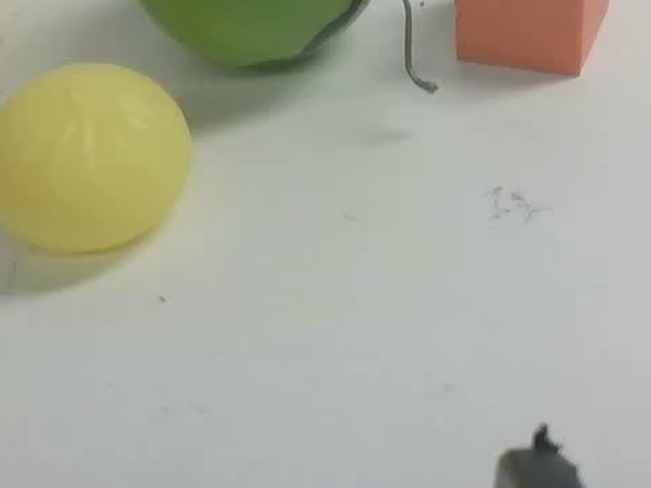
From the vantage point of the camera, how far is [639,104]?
1.136 ft

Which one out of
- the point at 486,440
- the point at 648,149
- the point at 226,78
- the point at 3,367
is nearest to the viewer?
the point at 486,440

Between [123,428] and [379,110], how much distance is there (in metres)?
0.124

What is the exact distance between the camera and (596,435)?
0.273 metres

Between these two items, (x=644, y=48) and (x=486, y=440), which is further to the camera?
(x=644, y=48)

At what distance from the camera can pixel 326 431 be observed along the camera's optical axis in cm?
28.0

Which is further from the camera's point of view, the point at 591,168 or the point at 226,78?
the point at 226,78

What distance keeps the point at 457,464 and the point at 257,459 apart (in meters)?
0.043

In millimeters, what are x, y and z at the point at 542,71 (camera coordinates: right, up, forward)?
(61, 49, 360)

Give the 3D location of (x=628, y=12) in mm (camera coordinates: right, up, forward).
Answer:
(87, 67, 374)

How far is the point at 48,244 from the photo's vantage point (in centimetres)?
31.6

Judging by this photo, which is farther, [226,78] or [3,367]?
[226,78]

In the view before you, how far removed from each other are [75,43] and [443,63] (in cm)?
11.9

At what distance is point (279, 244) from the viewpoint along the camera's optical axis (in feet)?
1.061

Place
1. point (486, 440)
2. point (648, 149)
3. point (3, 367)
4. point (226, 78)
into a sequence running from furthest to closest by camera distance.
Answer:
point (226, 78) → point (648, 149) → point (3, 367) → point (486, 440)

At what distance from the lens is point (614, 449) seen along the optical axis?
0.888 ft

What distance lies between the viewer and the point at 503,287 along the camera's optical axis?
30.5cm

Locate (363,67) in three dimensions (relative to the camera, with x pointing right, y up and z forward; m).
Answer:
(0.011, 0.052, 0.371)

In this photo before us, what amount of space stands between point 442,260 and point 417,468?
0.061 meters

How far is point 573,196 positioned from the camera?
32.5 cm

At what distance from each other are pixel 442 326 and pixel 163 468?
7.4 centimetres

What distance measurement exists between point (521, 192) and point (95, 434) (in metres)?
0.126

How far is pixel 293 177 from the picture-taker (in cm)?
34.1
